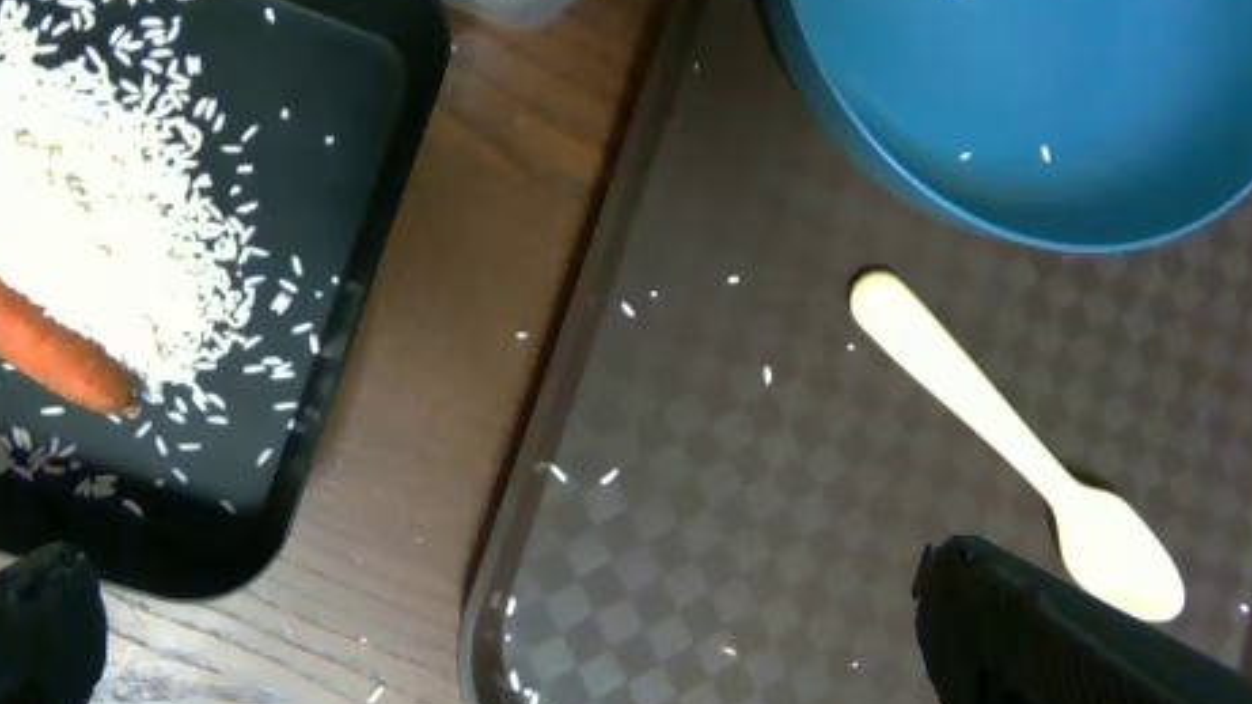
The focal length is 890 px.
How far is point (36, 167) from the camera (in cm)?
26.6
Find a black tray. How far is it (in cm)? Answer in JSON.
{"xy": [313, 20], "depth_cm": 28.6}
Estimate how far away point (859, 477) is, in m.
0.30
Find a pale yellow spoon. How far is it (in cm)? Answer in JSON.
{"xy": [1122, 564], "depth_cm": 31.1}
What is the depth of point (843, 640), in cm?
29.8
